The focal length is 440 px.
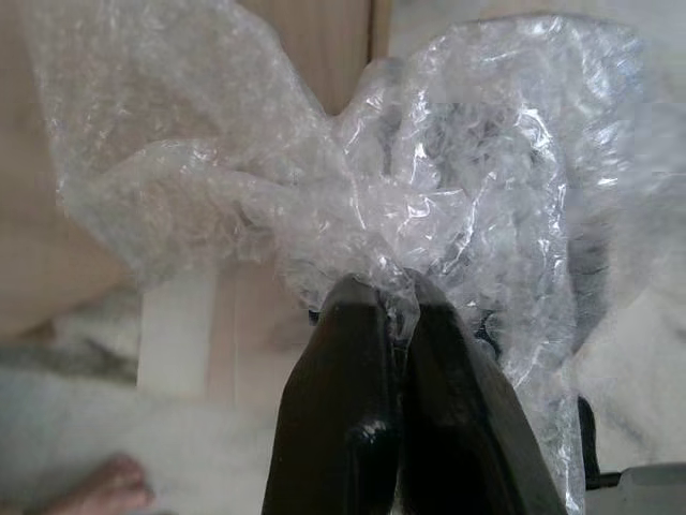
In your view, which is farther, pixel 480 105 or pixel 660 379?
pixel 660 379

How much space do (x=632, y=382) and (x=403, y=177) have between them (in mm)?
706

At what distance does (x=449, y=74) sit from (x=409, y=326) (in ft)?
0.247

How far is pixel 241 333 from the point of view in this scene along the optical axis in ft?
2.219

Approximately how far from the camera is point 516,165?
113 mm

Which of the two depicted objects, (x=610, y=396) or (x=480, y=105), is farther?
(x=610, y=396)

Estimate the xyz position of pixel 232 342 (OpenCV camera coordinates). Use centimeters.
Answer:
(-17.7, 13.1, 67.4)

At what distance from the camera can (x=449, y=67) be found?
117mm

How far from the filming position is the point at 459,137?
0.368 feet

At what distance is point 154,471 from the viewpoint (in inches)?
25.42

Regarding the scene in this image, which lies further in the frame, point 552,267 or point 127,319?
point 127,319

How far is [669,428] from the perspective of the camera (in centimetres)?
63.2

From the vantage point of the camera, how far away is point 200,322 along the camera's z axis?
26.77 inches

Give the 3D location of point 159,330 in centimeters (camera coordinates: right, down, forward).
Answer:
(-29.3, 11.4, 67.9)

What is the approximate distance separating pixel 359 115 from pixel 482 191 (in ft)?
0.122

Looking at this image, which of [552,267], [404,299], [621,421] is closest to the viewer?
[404,299]

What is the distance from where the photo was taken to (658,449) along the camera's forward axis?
0.628 metres

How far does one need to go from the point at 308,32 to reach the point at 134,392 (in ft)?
1.934

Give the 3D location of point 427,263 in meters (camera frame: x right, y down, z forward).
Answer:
(0.018, 0.001, 0.100)

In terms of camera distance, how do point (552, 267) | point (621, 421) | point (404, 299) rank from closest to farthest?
1. point (404, 299)
2. point (552, 267)
3. point (621, 421)

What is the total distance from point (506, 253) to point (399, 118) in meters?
0.044

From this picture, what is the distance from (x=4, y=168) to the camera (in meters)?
0.283

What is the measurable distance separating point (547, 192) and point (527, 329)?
0.037 m
